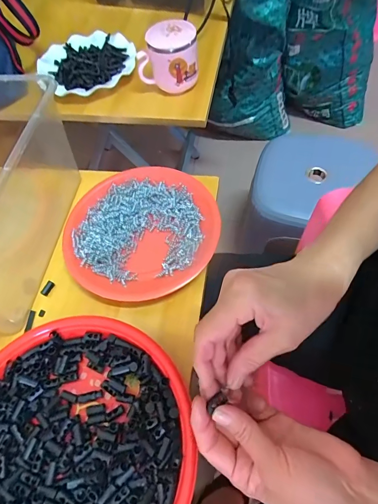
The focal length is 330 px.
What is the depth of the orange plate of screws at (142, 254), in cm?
42.3
